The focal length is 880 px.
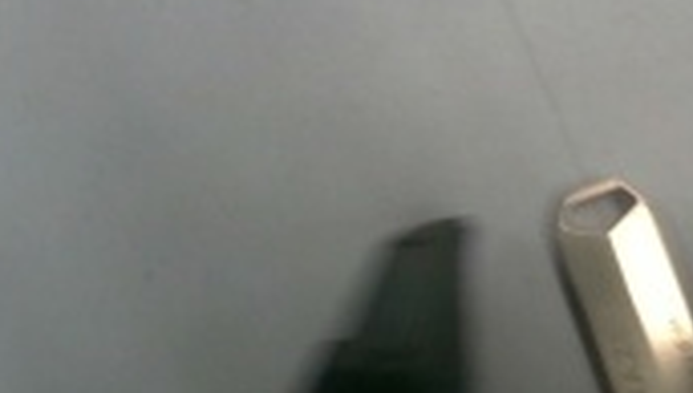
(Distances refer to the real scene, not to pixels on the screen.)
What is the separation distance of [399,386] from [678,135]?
0.187 feet

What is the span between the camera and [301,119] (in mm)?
118

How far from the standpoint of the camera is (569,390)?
10.5cm

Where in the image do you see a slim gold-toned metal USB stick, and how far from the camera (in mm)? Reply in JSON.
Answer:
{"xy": [654, 334], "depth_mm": 102}

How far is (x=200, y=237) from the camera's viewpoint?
0.392 feet

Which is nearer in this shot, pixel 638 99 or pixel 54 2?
pixel 638 99

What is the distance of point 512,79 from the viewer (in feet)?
0.369

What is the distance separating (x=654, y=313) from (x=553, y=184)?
21mm

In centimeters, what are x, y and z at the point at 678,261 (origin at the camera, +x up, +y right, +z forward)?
(-0.8, 4.1, 10.4)

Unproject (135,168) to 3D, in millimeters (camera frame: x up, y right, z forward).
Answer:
(3, -26, 123)

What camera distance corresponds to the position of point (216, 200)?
12.0cm

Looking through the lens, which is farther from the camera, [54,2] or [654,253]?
[54,2]

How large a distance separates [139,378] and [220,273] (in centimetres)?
1.7

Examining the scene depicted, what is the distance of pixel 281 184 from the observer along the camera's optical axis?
11.8 centimetres

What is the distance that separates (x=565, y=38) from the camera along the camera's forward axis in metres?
0.111

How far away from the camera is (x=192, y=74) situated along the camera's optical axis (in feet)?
0.403

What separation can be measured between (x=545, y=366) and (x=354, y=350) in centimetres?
4.1
